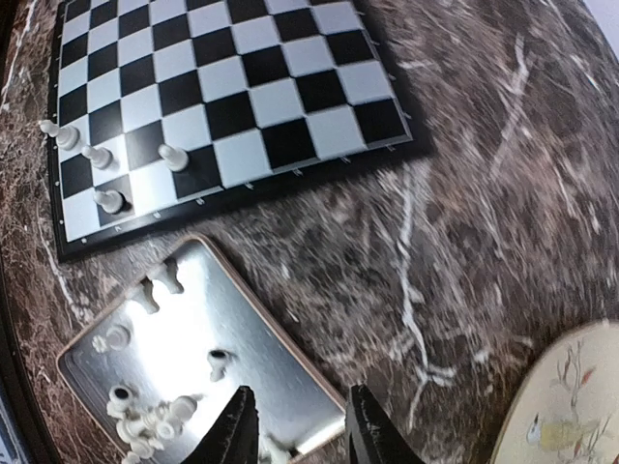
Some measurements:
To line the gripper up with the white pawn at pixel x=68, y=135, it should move 7.0 inches to the left and 2.6 inches up.
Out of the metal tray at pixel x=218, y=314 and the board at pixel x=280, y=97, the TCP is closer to the metal tray.
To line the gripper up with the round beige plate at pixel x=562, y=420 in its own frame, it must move 5.6 inches down.
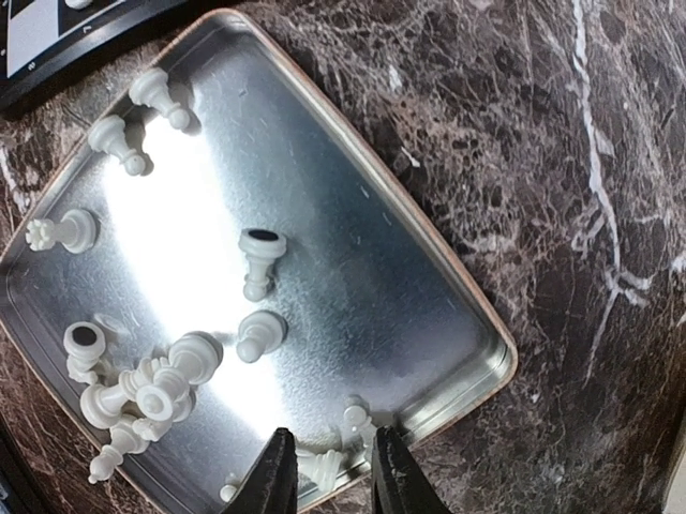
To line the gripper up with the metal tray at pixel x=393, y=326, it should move 0.8 inches to the right and 0.4 inches up.
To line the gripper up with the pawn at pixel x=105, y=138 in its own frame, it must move 3.1 inches up.
